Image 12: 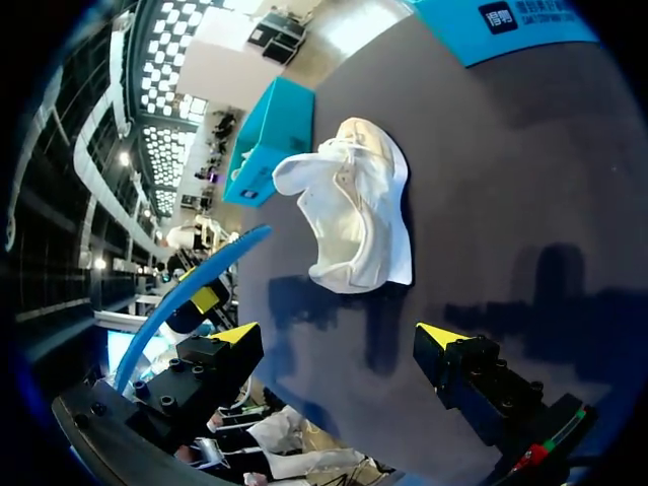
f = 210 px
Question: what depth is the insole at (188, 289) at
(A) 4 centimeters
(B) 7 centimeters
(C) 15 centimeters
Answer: C

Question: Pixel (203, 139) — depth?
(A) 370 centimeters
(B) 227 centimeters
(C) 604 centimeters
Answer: C

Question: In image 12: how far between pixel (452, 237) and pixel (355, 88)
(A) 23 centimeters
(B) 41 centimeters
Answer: B

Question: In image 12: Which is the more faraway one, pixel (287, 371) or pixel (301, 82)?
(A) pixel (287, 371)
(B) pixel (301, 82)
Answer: B

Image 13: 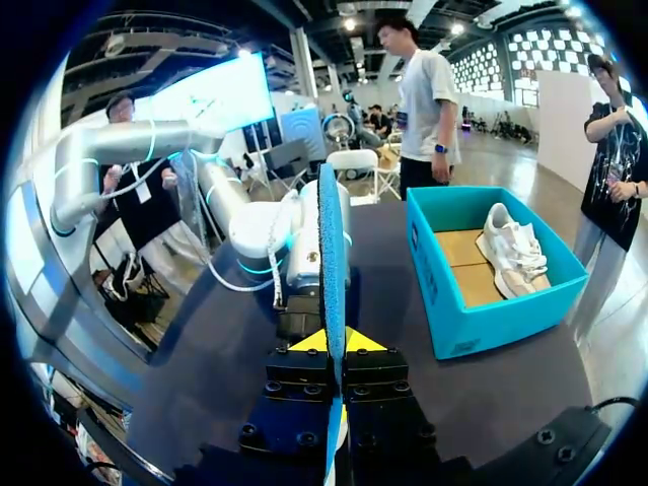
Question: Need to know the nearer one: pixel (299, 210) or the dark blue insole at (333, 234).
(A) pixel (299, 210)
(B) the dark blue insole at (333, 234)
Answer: B

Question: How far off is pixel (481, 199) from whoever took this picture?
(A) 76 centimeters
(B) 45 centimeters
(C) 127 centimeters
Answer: B

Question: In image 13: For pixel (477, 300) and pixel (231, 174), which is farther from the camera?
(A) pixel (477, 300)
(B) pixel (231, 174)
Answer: B

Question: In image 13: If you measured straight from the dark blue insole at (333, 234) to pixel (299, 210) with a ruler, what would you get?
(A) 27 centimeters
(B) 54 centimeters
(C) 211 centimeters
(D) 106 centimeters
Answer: A

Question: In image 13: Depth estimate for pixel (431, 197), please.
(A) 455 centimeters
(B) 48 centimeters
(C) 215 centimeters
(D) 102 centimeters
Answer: B

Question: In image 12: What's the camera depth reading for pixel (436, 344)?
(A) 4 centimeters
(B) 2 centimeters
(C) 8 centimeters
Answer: C

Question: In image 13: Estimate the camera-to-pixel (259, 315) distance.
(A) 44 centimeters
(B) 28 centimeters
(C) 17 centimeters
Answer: A

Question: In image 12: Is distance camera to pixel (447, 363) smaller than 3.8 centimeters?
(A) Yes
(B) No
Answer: B

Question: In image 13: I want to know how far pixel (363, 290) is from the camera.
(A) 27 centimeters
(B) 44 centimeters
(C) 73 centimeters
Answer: B

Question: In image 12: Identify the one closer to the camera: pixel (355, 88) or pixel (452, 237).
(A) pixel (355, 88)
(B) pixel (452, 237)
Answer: B

